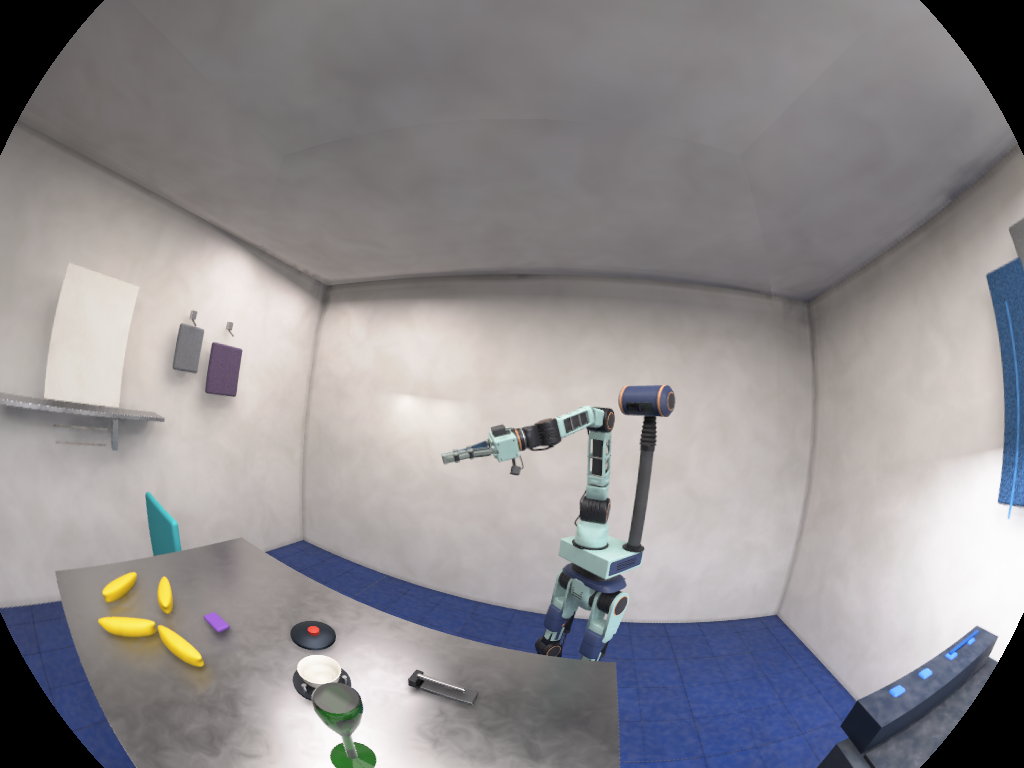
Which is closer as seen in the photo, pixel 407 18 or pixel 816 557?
pixel 407 18

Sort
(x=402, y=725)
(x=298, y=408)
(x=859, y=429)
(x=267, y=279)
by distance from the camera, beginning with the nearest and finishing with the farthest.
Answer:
1. (x=402, y=725)
2. (x=859, y=429)
3. (x=267, y=279)
4. (x=298, y=408)

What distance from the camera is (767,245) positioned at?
4.996 feet

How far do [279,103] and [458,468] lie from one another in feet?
8.42

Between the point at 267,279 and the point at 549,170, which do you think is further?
the point at 267,279

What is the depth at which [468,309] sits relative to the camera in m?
2.67

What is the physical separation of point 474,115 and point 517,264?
143.0cm

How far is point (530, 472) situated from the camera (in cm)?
241.4

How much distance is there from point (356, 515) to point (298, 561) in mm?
758

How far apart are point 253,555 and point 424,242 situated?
6.989ft

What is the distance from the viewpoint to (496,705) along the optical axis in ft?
1.80

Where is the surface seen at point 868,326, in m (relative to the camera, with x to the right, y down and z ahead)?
(2.334, -0.377, 1.298)

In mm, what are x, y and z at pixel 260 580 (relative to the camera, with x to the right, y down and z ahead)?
(-913, 713, 838)

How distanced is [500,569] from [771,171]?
3.03 metres

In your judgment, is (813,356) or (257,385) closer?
(813,356)

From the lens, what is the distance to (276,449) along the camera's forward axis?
2563 mm

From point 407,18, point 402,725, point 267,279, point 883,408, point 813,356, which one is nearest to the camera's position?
point 402,725

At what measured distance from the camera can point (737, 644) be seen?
60.58 inches

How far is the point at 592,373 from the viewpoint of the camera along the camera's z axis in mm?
2401

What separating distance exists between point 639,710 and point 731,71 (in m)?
2.83

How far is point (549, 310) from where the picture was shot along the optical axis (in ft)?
8.29

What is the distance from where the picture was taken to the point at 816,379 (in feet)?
6.39

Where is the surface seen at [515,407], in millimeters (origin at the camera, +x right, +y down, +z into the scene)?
(26, 174, 2496)
